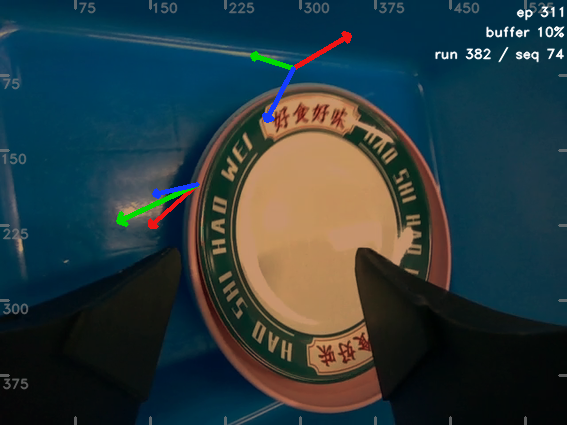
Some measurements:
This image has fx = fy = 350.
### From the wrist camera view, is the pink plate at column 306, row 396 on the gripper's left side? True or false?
False.

